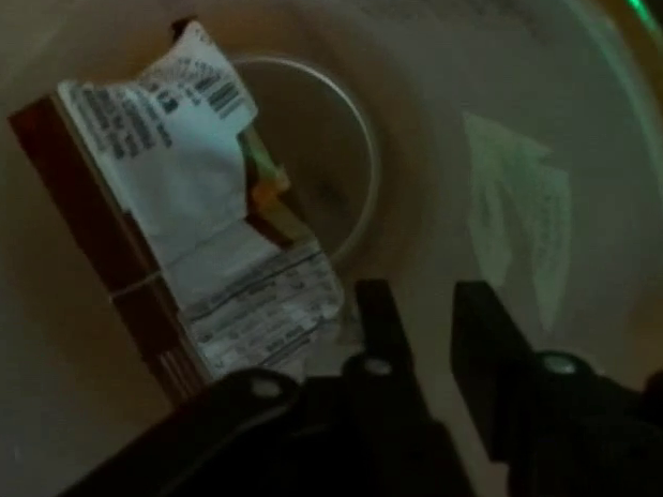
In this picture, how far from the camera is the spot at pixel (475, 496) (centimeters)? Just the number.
9.2
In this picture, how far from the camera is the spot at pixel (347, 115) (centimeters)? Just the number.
23.9
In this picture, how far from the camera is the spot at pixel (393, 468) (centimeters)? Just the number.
9.5
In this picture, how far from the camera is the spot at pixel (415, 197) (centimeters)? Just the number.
24.0
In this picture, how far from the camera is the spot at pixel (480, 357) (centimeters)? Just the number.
15.3
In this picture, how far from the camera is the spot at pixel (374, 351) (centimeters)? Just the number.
13.5
